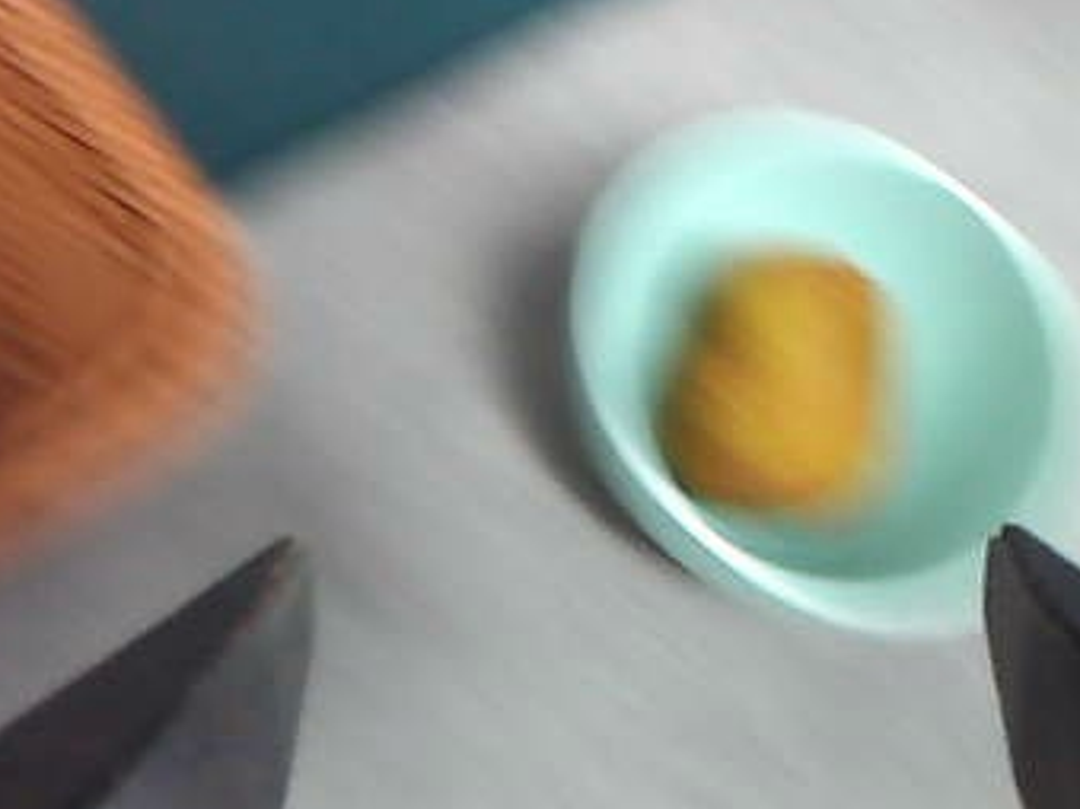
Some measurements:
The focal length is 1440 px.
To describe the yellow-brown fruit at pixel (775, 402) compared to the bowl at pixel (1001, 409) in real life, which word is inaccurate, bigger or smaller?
bigger

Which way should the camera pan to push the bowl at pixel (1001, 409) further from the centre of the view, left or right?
left

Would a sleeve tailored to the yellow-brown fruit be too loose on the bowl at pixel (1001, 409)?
no

